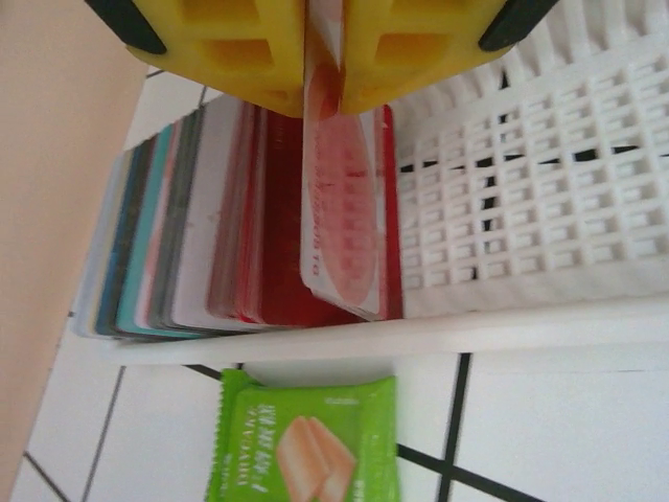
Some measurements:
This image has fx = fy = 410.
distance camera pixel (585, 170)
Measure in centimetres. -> 12 cm.
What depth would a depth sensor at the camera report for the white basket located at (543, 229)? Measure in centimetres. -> 12 cm.
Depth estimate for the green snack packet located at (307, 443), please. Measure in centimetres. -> 14 cm.
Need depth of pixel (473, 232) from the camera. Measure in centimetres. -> 13 cm.
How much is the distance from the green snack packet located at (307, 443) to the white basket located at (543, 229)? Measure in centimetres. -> 10 cm.
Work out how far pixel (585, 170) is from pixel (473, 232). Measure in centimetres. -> 4 cm.
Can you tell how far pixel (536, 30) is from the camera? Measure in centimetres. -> 14 cm.
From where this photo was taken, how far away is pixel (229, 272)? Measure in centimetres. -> 12 cm.
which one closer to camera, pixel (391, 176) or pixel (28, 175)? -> Pixel (391, 176).
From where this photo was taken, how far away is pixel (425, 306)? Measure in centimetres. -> 14 cm.
